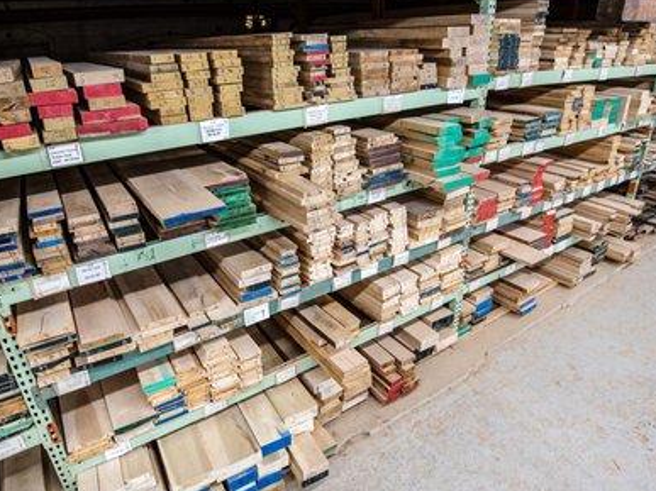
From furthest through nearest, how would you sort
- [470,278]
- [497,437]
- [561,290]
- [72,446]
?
[561,290] → [470,278] → [497,437] → [72,446]

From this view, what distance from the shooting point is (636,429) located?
295cm

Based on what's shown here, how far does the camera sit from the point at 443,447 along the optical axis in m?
2.80

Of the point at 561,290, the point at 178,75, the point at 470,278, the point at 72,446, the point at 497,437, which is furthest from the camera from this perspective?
the point at 561,290

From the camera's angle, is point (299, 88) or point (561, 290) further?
point (561, 290)

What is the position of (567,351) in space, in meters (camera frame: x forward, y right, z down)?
(3.59, 1.81, 0.80)

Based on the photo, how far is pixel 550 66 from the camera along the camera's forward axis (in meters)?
3.17

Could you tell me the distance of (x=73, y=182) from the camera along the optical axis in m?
2.13

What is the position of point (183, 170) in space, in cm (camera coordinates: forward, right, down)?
(221, -71, -37)

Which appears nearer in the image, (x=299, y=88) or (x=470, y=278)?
(x=299, y=88)

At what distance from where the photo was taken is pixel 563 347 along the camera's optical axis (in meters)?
3.62

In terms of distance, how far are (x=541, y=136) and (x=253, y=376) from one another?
2.58 metres

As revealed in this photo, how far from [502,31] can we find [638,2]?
138cm

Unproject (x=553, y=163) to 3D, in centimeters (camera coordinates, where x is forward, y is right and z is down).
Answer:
(404, 194, -71)

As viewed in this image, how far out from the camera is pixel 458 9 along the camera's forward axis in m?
2.90

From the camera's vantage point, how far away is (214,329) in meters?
2.20

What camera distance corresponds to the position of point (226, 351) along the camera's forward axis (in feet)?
7.67

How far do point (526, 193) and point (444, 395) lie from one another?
1.63m

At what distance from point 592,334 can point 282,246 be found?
9.25 ft

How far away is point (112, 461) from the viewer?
222 centimetres

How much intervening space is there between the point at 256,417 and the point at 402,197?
5.32 feet

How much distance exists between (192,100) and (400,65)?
111 centimetres

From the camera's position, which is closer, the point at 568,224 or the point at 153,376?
the point at 153,376
